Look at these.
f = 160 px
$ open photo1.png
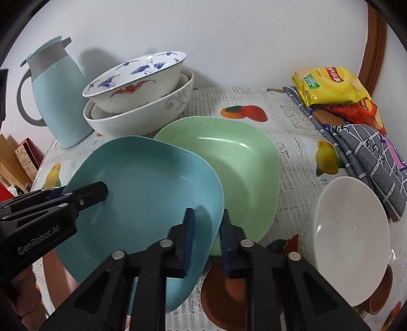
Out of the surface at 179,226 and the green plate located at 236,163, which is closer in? surface at 179,226
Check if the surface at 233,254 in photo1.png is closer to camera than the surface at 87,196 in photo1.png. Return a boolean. True
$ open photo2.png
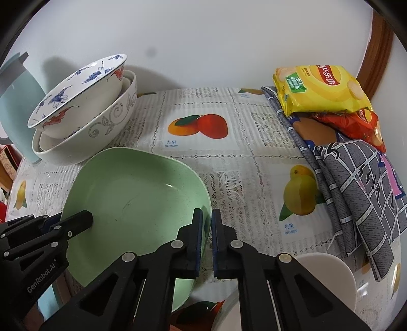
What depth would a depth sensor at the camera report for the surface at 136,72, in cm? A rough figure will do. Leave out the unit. 24
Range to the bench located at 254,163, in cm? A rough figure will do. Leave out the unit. 18
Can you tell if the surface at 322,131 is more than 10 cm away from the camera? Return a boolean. True
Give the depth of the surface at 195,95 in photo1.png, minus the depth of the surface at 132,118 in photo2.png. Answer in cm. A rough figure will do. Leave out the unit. 8
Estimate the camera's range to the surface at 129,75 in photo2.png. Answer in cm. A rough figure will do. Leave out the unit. 18
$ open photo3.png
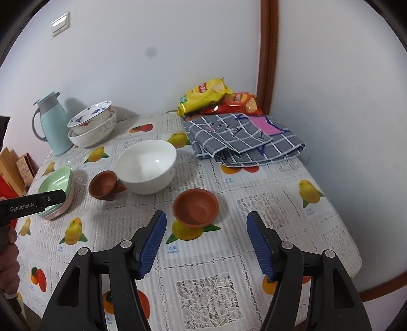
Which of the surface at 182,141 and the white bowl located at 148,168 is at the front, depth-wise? white bowl located at 148,168
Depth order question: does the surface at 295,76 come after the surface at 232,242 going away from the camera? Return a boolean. True
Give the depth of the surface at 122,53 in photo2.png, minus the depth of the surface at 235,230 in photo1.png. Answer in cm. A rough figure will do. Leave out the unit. 11
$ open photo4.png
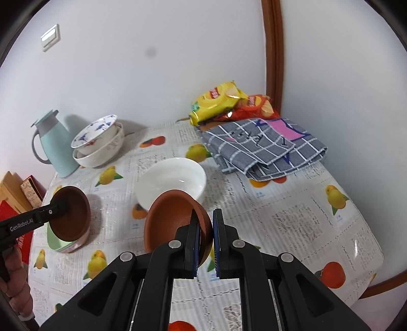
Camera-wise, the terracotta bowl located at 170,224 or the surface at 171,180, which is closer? terracotta bowl located at 170,224
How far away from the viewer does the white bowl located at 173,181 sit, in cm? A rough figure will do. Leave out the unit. 30
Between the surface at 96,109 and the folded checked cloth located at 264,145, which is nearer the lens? folded checked cloth located at 264,145
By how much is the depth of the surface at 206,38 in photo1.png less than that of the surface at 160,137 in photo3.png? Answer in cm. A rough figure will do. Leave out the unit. 17
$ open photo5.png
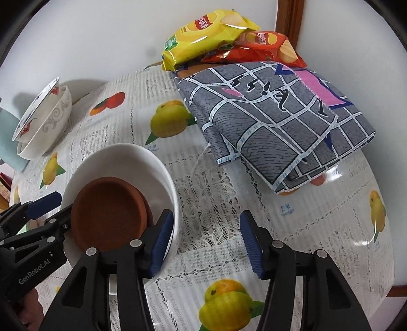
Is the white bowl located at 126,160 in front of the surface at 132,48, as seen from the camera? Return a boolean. True
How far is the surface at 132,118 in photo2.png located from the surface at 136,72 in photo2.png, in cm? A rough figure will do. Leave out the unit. 11
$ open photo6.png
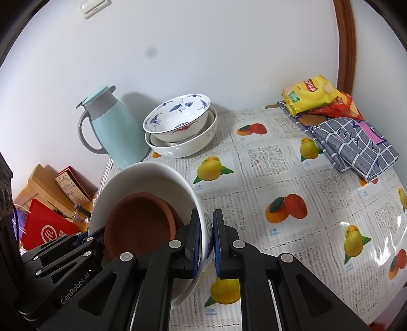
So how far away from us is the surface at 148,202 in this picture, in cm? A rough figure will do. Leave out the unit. 12
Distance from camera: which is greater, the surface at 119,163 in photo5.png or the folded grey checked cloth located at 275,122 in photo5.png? folded grey checked cloth located at 275,122 in photo5.png
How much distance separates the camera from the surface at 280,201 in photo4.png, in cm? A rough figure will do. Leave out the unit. 27
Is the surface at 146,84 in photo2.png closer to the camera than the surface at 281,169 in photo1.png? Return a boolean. False
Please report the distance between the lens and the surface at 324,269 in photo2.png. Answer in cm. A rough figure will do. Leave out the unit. 8
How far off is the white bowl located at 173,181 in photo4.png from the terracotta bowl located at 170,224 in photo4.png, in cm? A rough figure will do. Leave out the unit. 17
